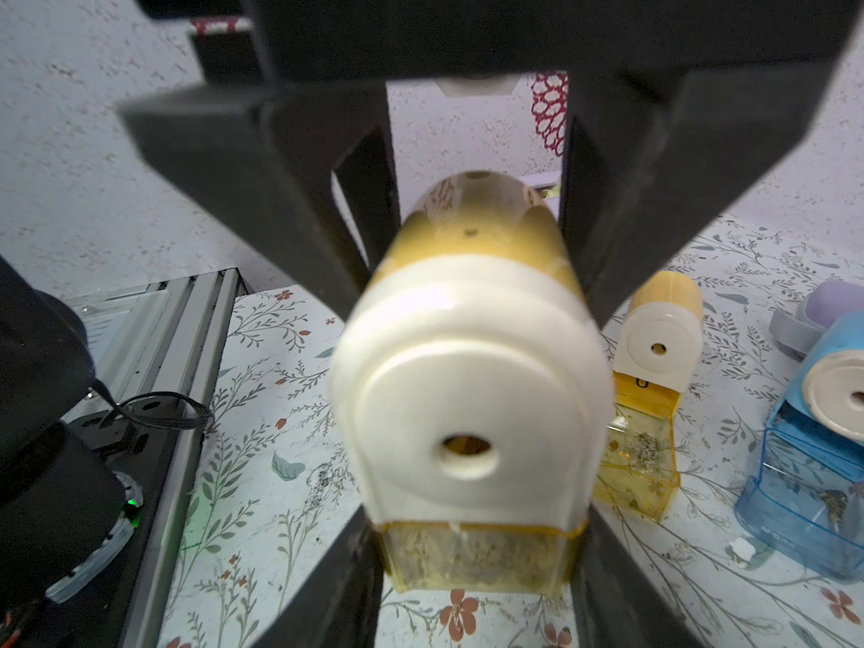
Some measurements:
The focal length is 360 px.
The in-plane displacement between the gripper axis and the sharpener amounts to 0 cm to the left and 6 cm up.
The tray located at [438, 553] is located 2 cm from the end effector's fingertips.
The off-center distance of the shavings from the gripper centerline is 21 cm to the right.
